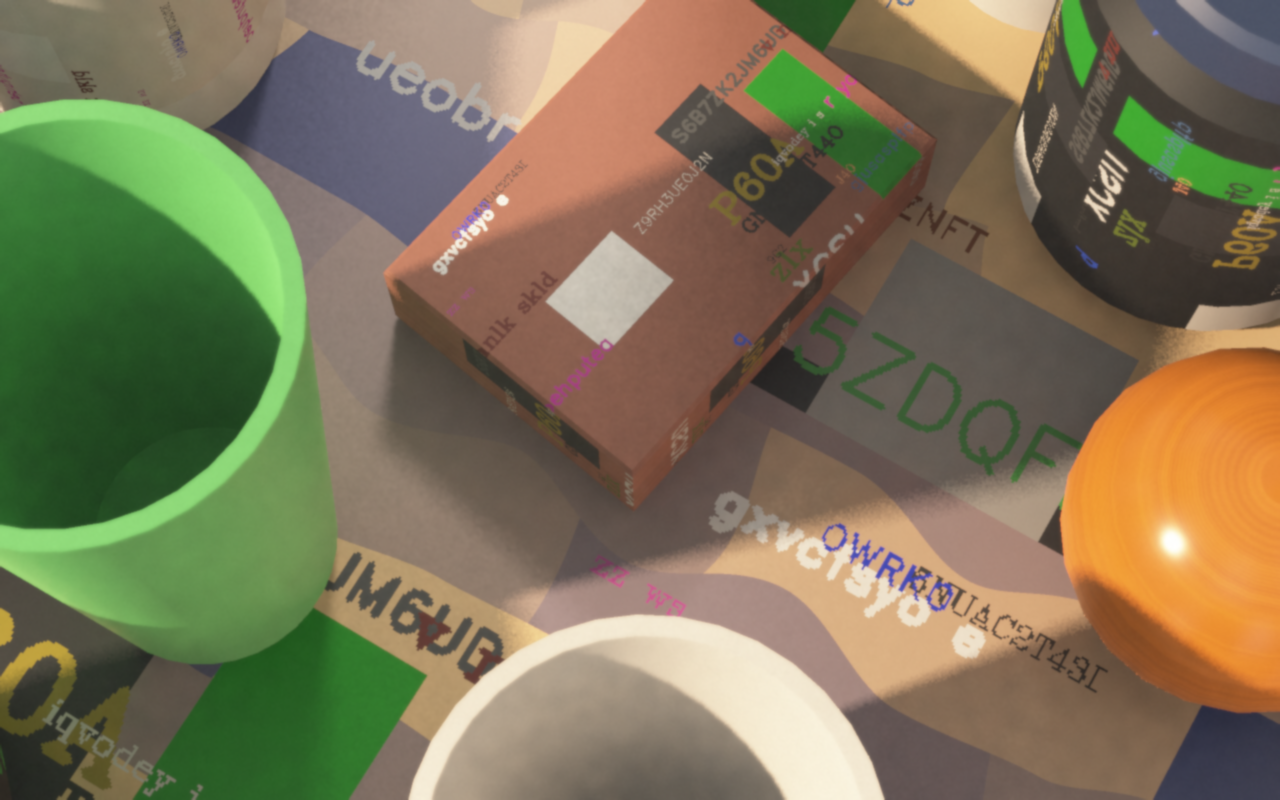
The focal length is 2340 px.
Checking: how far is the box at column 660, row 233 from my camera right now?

41.8 centimeters

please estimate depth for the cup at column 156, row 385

40.8 centimeters

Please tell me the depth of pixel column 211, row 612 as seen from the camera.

37.1 centimeters

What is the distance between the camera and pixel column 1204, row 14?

34.2 centimeters

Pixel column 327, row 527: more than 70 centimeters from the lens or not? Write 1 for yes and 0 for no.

0

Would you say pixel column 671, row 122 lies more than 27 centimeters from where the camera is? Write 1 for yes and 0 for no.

1

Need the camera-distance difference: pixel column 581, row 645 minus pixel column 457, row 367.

-10.7 centimeters

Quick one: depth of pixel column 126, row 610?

35.6 centimeters

